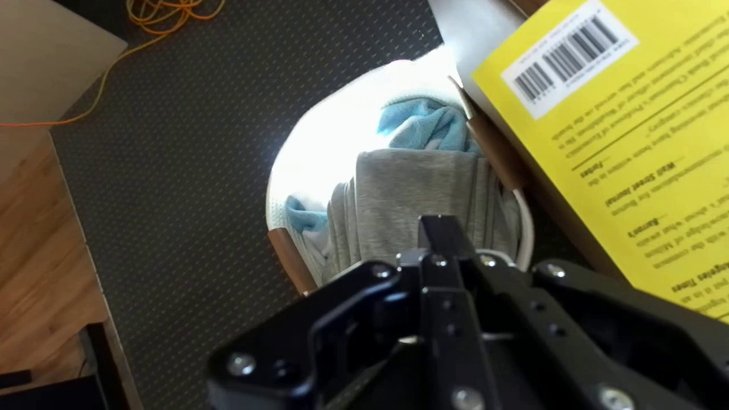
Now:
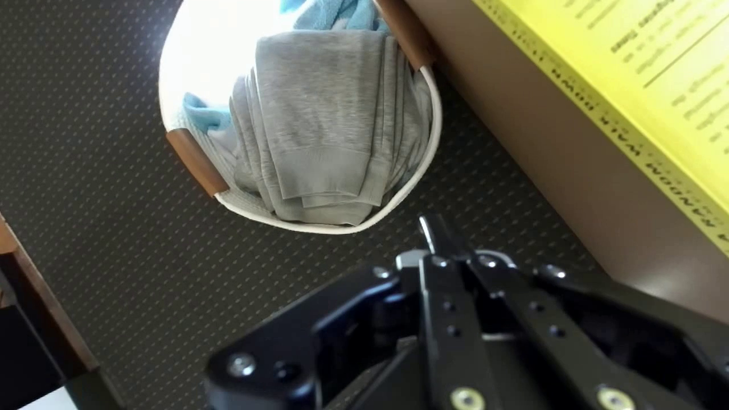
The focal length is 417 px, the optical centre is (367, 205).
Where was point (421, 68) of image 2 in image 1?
[514, 190]
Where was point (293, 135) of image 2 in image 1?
[384, 242]
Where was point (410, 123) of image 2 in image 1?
[499, 240]
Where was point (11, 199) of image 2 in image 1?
[112, 273]
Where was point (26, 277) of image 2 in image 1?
[109, 347]
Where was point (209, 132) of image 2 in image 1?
[304, 232]
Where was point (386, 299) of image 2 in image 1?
on the gripper
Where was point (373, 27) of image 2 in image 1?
[465, 148]
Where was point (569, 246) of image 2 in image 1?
hidden
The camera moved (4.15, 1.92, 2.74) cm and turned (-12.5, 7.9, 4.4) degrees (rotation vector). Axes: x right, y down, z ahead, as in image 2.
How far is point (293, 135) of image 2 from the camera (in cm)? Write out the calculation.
Same point in image 1: (384, 242)
Lens distortion: small
With the camera's turn undone = (384, 242) rotated by (12.5, -7.9, -4.4) degrees = (325, 151)
Disparity in x = 325 - 293 = 32 px
Pixels from centre = 325 - 367 = -42 px
Depth = (focal length * move right - pixels from centre * move ahead) / disparity = (417 * 4.15 - (-42) * 2.74) / 32 = (1730.55 - (-115.08)) / 32 = 1845.63 / 32 = 57.7 cm
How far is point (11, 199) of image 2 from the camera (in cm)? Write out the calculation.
Same point in image 1: (112, 273)
Lens distortion: small
With the camera's turn undone = (112, 273) rotated by (12.5, -7.9, -4.4) degrees = (34, 207)
Disparity in x = 34 - 11 = 23 px
Pixels from centre = 34 - 367 = -333 px
Depth = (focal length * move right - pixels from centre * move ahead) / disparity = (417 * 4.15 - (-333) * 2.74) / 23 = (1730.55 - (-912.42)) / 23 = 2642.97 / 23 = 114.9 cm
